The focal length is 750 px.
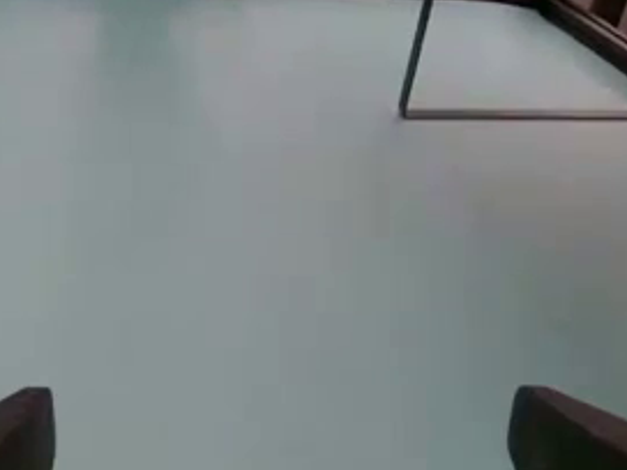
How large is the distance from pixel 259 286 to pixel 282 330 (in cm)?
3.0

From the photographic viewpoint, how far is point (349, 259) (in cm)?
36.0

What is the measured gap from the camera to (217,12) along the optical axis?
607mm

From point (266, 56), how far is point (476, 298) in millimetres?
277

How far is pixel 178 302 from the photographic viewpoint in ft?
1.034

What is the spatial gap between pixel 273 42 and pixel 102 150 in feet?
0.679

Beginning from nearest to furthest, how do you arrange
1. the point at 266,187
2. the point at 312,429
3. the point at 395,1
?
the point at 312,429
the point at 266,187
the point at 395,1

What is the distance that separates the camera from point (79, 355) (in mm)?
280

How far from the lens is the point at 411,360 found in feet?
1.011

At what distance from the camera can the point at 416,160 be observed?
1.486 ft

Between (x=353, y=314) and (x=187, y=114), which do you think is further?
(x=187, y=114)

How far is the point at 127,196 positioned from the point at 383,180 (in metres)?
0.143

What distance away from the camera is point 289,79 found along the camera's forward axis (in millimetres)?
521

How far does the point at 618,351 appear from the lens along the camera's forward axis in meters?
0.333

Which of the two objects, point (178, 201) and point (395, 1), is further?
point (395, 1)

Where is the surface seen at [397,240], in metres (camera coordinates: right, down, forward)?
(0.040, 0.004, 0.379)

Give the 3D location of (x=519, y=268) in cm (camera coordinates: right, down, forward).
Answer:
(9.7, 1.7, 37.5)

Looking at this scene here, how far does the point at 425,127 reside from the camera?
49.0 centimetres

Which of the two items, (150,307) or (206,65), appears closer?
(150,307)

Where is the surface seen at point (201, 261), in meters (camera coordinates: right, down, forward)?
(-0.052, 0.012, 0.341)

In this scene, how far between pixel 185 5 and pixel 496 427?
0.453 metres

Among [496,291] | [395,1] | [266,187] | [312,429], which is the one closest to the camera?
[312,429]

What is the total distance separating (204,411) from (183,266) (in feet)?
0.285
